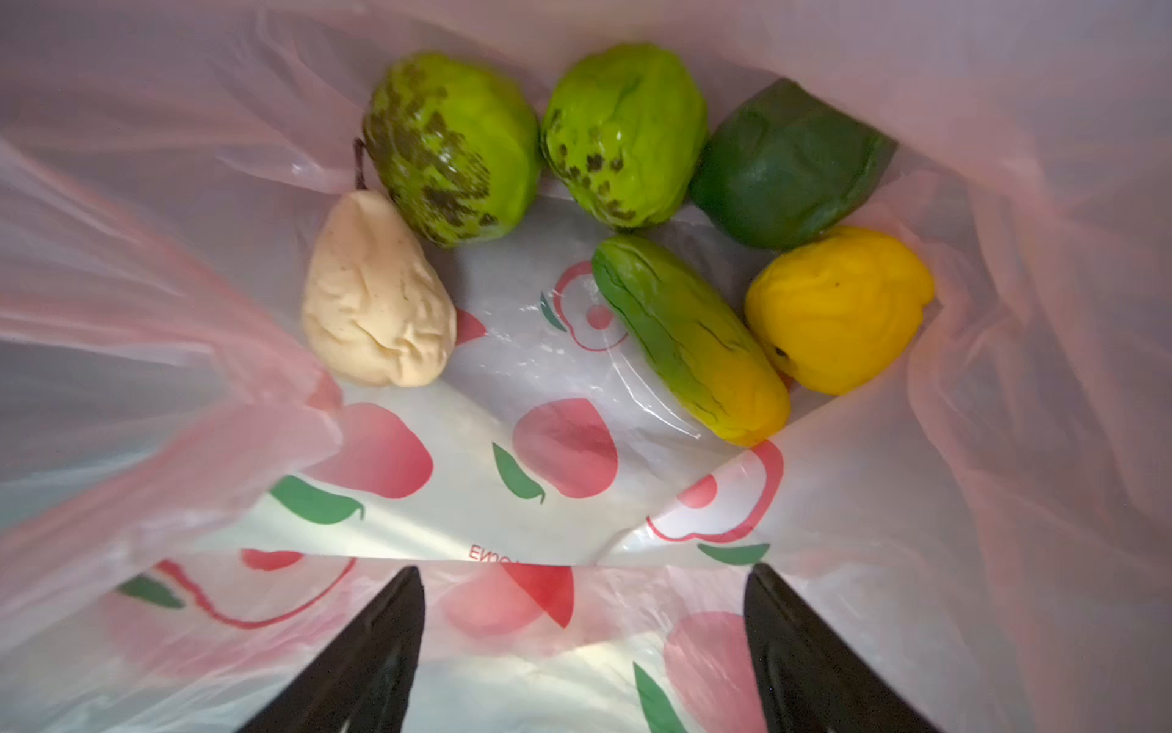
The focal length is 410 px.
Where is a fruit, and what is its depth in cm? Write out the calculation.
Position in the image: (624, 128)
Opposite edges: (548, 106), (697, 158)
Span in the image = √((697 - 548)² + (158 - 106)²) = 158 px
Actual span ≈ 6.7 cm
Distance from the camera = focal length × actual span / span in the image = 410 × 6.7 / 158 = 17.4 cm
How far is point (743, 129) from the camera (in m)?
0.178
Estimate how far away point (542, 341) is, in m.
0.236
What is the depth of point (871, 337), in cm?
17.1
